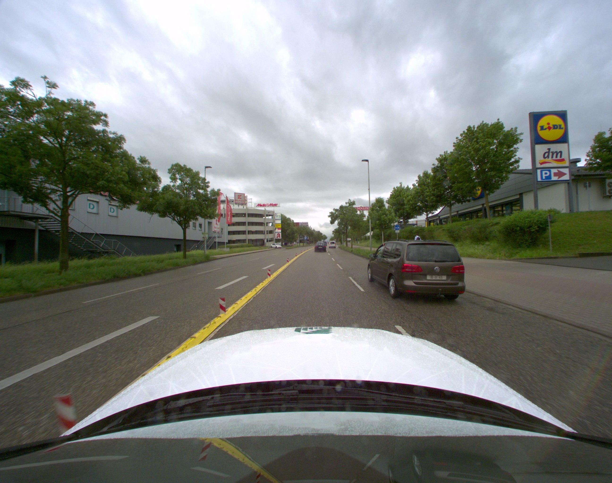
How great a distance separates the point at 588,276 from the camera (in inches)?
316

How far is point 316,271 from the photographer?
11.9m

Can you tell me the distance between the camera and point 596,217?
53.8 ft

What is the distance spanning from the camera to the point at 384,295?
21.0ft

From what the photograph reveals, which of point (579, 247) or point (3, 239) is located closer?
point (579, 247)

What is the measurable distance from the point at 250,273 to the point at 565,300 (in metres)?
11.1

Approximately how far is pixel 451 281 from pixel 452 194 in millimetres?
29919

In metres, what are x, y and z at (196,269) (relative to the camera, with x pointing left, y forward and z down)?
(7.48, 15.11, 1.90)

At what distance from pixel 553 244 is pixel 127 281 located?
24.2 m

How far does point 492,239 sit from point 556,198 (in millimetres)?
10654

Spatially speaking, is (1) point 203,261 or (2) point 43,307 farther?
(1) point 203,261

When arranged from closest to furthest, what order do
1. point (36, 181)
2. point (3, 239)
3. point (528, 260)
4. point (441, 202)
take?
point (36, 181)
point (528, 260)
point (3, 239)
point (441, 202)

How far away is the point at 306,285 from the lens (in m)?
8.01

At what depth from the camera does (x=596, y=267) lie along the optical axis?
31.7 feet

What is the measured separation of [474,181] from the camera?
2452 cm

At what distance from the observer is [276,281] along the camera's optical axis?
29.6 feet

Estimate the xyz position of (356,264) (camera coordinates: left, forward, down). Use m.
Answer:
(-3.11, 15.47, 1.63)

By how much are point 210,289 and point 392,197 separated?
47330 mm

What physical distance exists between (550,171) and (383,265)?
22.0m

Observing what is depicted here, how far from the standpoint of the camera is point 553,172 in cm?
1884

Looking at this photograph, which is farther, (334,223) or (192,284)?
(334,223)

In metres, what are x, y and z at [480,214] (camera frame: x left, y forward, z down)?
(-30.73, 41.30, -4.68)

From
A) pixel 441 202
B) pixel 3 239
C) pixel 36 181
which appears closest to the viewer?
pixel 36 181
